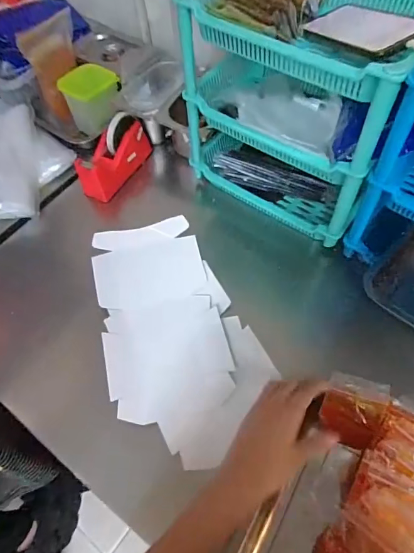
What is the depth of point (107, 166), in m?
0.731
